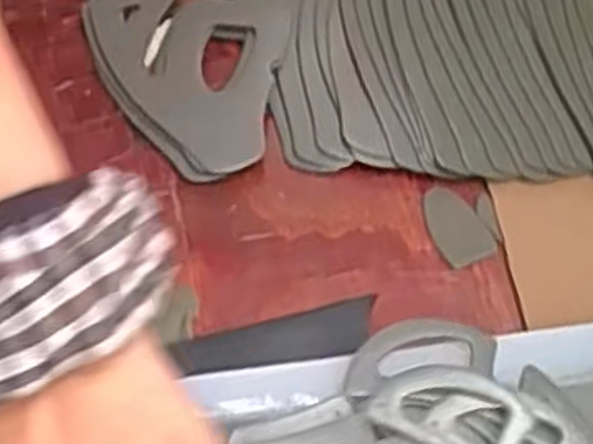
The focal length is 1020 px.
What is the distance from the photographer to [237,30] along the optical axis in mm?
525

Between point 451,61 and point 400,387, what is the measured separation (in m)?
0.18

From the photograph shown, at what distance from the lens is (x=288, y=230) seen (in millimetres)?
483

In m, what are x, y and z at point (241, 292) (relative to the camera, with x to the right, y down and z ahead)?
(-0.025, 0.032, 0.468)

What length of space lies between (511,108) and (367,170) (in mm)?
77

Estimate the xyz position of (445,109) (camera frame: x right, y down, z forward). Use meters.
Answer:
(0.072, -0.055, 0.492)

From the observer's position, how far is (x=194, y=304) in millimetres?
458

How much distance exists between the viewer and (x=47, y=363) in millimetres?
309

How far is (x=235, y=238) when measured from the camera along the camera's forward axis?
0.48m

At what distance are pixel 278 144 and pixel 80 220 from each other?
18.9 cm

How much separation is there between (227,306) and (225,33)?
5.83 inches

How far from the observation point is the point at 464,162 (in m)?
0.49

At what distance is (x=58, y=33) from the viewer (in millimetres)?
535

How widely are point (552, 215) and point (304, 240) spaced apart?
11.9cm

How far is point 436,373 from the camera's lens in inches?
15.28

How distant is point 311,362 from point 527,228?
13.8 centimetres

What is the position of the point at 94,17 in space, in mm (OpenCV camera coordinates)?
(-105, -107, 533)

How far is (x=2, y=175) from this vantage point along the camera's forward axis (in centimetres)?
32.0
